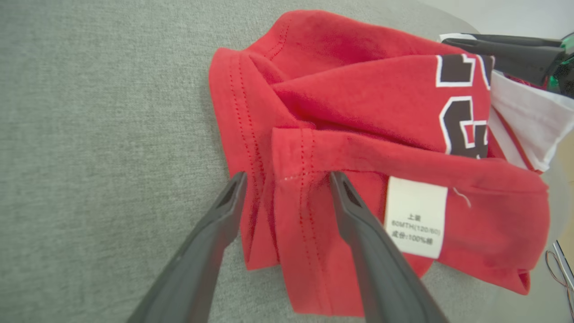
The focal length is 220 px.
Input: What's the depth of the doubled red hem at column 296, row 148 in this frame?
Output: Measured from the camera, the doubled red hem at column 296, row 148 is 95 mm away.
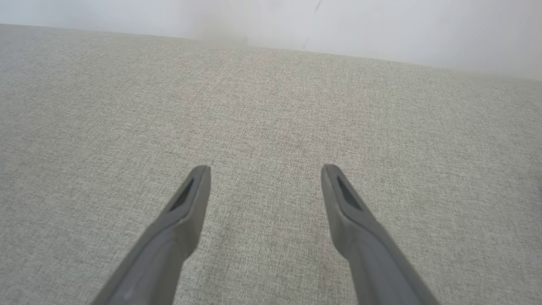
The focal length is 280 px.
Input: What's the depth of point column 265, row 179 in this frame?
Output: Measured from the camera, point column 265, row 179 is 173 mm away.
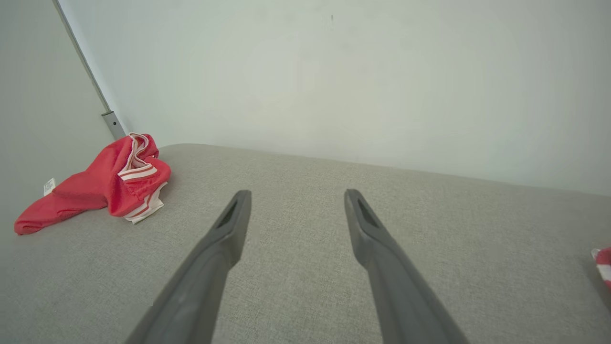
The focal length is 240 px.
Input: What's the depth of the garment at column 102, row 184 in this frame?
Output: Measured from the camera, the garment at column 102, row 184 is 361 mm away.
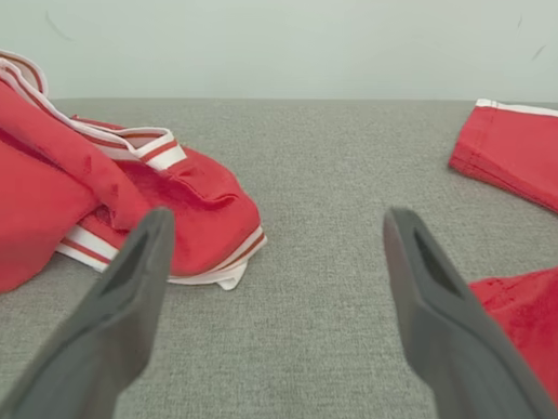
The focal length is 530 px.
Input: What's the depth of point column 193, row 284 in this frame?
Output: Measured from the camera, point column 193, row 284 is 259 mm away.
